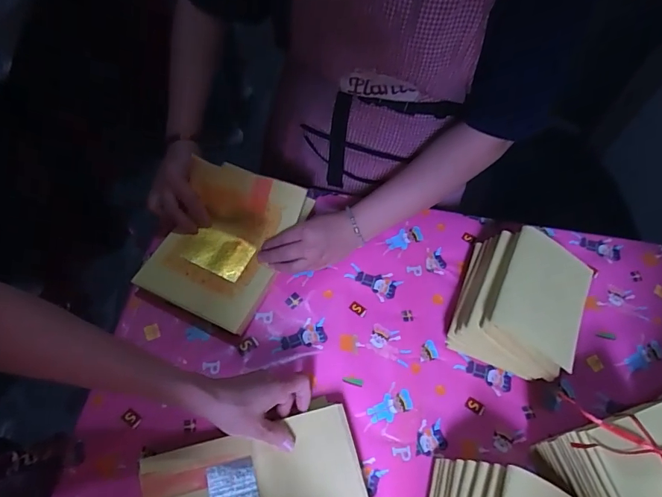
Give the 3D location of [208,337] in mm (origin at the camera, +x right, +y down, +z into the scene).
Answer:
(-161, 118, 592)

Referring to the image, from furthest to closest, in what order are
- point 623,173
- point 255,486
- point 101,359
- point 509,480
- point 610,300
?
point 623,173 → point 610,300 → point 255,486 → point 509,480 → point 101,359

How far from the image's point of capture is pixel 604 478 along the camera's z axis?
17.07 inches

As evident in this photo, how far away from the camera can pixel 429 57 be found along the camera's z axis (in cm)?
50.2

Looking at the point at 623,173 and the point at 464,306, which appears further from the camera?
the point at 623,173

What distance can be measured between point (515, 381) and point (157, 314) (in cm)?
47.9

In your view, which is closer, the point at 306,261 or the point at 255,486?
the point at 255,486

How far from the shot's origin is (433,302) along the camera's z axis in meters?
0.640

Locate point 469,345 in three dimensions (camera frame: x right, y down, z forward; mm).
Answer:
(176, 124, 576)

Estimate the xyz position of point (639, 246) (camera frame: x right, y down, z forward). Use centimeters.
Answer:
(47.3, -0.3, 69.2)

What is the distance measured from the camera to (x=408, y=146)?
2.096ft

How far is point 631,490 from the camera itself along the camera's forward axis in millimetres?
424

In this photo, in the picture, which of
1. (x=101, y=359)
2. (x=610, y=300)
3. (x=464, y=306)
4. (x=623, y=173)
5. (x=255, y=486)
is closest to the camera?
(x=101, y=359)

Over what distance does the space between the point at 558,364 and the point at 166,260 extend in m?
0.511

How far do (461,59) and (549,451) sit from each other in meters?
0.453

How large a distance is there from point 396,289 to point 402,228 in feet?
0.333

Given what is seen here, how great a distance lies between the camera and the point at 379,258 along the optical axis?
2.168 feet

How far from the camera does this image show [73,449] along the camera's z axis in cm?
51.6

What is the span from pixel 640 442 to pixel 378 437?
0.271 m

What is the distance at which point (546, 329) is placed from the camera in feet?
1.768

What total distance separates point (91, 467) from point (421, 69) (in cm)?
58.5

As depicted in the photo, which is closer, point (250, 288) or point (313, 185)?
point (250, 288)

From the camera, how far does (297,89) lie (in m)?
0.690
